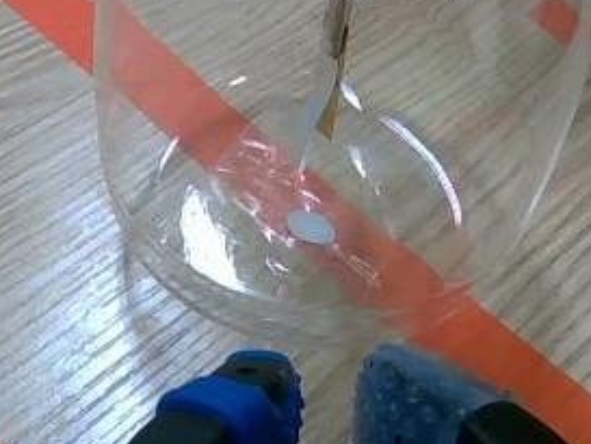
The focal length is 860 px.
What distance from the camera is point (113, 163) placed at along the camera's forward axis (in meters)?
0.212

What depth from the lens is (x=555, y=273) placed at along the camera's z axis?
20.3 centimetres

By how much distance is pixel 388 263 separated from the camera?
7.89 inches

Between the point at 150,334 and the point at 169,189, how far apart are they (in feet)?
0.131

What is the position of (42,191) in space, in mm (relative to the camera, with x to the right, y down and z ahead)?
(-62, -7, 209)

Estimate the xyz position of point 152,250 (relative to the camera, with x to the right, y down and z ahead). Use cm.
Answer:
(-3.3, 0.7, 19.7)

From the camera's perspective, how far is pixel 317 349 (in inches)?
7.25

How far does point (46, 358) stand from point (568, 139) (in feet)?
0.480

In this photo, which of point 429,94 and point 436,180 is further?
point 429,94

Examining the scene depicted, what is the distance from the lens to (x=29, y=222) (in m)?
0.202

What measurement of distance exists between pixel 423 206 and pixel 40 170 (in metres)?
0.095

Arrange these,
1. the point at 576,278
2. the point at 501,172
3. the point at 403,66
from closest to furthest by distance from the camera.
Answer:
the point at 576,278
the point at 501,172
the point at 403,66

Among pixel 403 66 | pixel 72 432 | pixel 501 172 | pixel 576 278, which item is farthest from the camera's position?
pixel 403 66

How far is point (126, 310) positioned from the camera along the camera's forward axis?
0.616 feet

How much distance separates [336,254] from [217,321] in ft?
0.108

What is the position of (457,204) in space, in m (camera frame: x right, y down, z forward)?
(0.040, -0.004, 0.213)

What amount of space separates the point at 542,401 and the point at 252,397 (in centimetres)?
9.8

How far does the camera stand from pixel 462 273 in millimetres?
200

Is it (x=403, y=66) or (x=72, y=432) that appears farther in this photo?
(x=403, y=66)

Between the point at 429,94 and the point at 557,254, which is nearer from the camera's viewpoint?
the point at 557,254

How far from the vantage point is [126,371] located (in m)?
0.178

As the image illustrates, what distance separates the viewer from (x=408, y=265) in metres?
0.201

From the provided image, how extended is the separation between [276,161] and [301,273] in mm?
35
